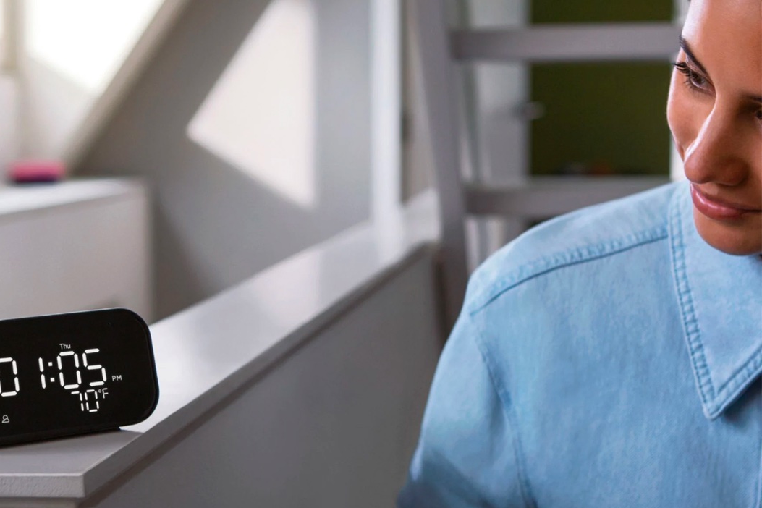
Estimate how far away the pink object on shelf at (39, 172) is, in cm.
300.6
